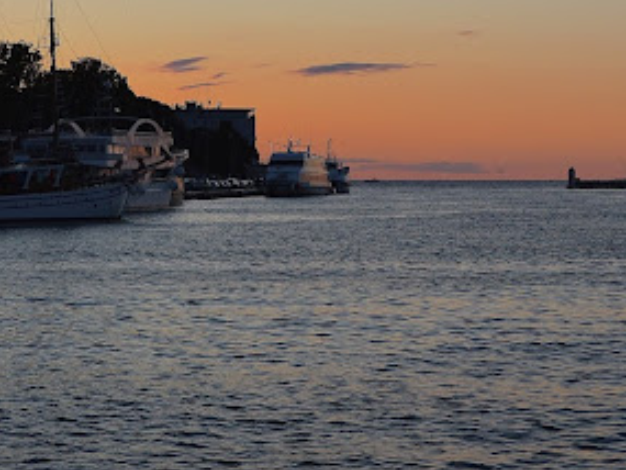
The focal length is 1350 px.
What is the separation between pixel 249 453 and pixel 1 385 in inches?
367

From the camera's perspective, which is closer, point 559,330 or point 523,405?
point 523,405

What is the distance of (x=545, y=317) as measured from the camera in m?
47.9

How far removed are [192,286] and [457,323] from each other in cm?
1667

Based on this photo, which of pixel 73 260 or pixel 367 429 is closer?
pixel 367 429

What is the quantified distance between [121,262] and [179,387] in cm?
4346

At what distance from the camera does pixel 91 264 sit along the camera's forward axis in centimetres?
7082

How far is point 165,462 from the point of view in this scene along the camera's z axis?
22.2 m

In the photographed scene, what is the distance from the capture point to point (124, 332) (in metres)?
41.2

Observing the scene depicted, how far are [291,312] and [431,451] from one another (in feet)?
82.1

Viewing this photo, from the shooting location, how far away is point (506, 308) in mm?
50982

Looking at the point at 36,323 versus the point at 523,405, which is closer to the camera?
the point at 523,405

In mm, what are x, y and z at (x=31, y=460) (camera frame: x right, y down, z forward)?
(-4672, 3749, 22220)

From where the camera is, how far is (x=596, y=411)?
91.2 feet

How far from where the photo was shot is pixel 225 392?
29753mm

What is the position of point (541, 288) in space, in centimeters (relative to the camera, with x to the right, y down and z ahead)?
(990, 234, 5982)

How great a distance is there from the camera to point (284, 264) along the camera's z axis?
73.8 m

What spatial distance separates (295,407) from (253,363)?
22.7ft

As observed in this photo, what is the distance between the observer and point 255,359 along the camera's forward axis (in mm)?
35506

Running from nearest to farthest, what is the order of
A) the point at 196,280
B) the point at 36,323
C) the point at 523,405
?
1. the point at 523,405
2. the point at 36,323
3. the point at 196,280

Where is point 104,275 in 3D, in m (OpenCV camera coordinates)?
(-9.92, 1.94, 63.70)

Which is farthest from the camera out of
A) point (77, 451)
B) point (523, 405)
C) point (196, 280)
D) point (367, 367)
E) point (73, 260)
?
point (73, 260)

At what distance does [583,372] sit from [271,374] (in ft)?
25.2
